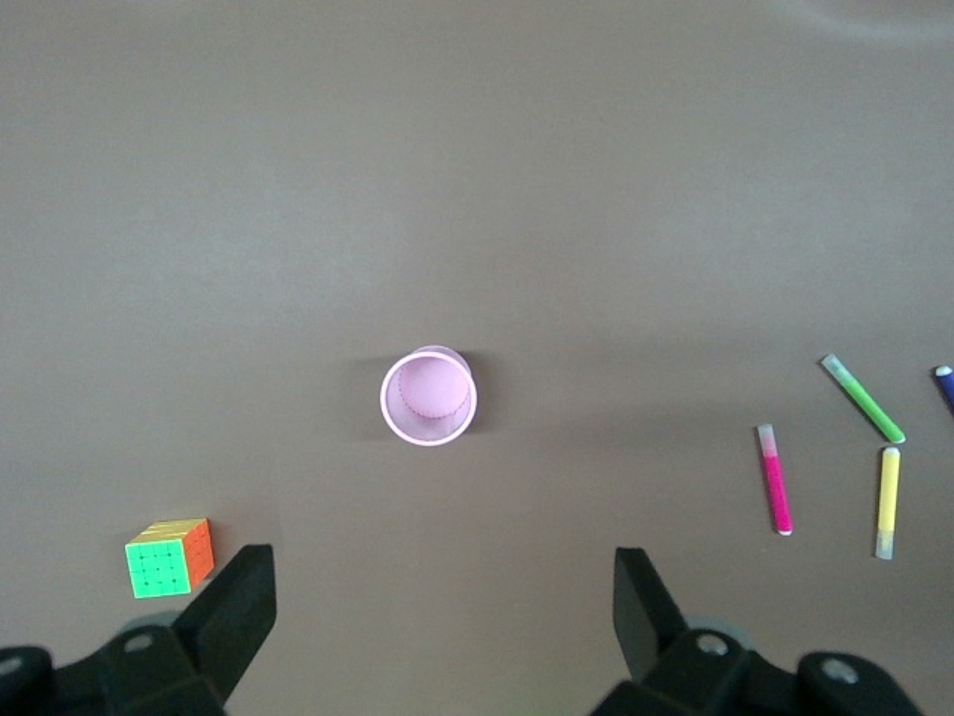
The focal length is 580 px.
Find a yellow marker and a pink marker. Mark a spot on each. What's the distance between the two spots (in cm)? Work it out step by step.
Yellow marker: at (892, 455), depth ≈ 65.8 cm
Pink marker: at (766, 436), depth ≈ 65.3 cm
Offset in the image plane ≈ 15.0 cm
Depth offset = 65.8 − 65.3 = 0.5 cm
Straight-line distance = √(offset in the image plane² + depth offset²) = √(15.0² + 0.5²) = 15.0 cm
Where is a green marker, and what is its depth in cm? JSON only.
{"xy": [850, 384], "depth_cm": 64.4}
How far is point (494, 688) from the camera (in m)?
0.69
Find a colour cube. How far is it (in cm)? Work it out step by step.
Pixel: (170, 558)
Opposite edges: (165, 521), (174, 593)
Apparent size = √((174 − 165)² + (593 − 521)²) = 73 px
Real size ≈ 8.1 cm
Depth = focal length × real size ÷ apparent size = 580 × 8.1 ÷ 73 = 64.4 cm
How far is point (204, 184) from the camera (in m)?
0.61
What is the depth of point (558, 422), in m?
0.65
